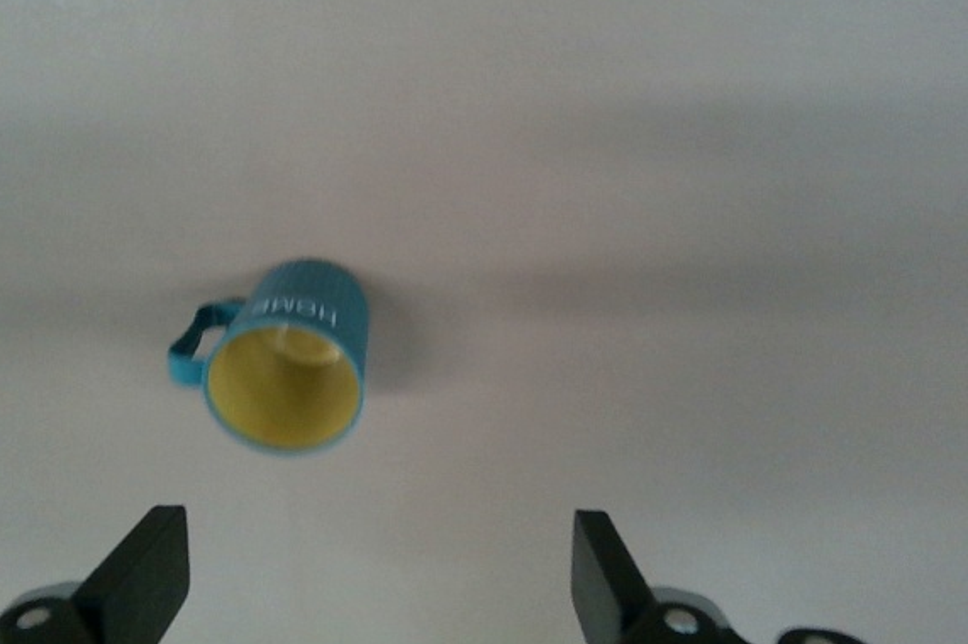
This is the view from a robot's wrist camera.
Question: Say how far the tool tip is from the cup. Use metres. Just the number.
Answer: 0.260

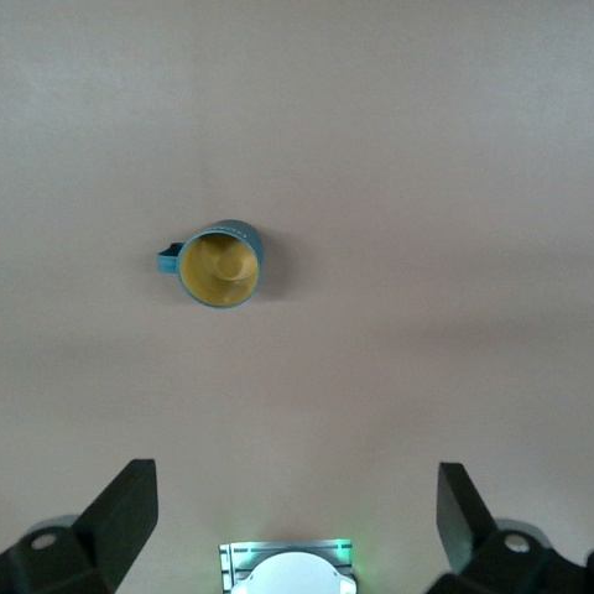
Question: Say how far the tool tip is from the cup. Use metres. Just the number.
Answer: 0.439

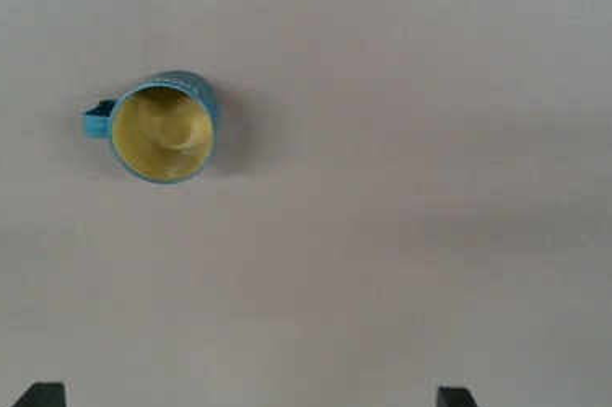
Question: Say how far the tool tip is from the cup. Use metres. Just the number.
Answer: 0.446

